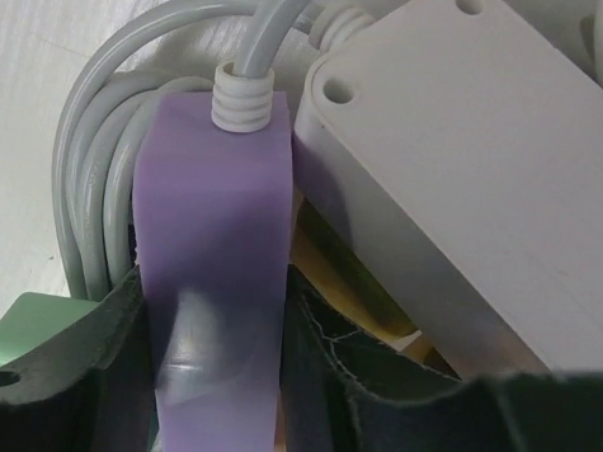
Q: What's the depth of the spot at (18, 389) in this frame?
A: 6.3 cm
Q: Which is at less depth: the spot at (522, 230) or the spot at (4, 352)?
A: The spot at (522, 230)
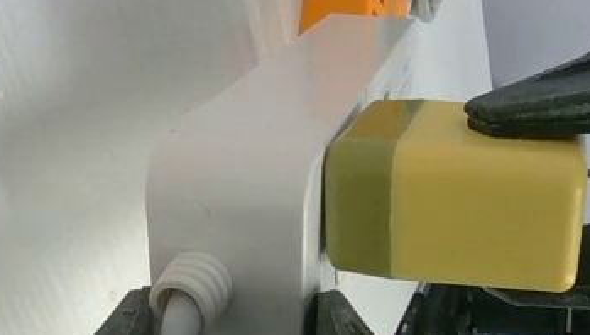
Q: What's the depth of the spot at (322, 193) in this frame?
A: 13.5 cm
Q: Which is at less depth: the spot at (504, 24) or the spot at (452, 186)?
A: The spot at (452, 186)
